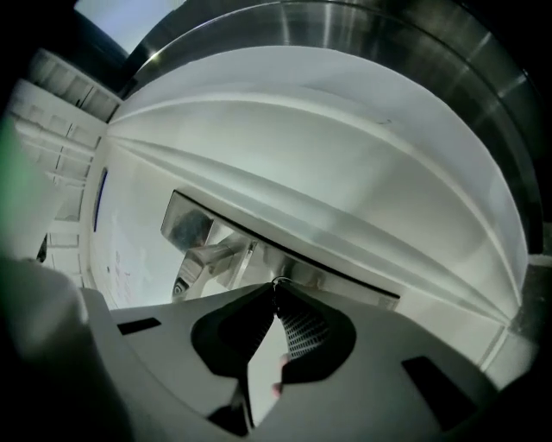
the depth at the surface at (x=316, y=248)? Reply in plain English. From where the picture was taken, the surface at (x=316, y=248) is about 12.9 centimetres away.
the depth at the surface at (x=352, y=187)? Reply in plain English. From where the picture was taken, the surface at (x=352, y=187) is about 8.9 centimetres away.
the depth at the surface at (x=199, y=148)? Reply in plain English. From where the picture was taken, the surface at (x=199, y=148) is about 11.9 centimetres away.
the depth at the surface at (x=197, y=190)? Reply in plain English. From where the picture was taken, the surface at (x=197, y=190) is about 15.8 centimetres away.
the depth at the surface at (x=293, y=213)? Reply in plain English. From where the picture was taken, the surface at (x=293, y=213) is about 10.6 centimetres away.
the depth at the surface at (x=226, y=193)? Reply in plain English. From where the picture was taken, the surface at (x=226, y=193) is about 11.8 centimetres away.
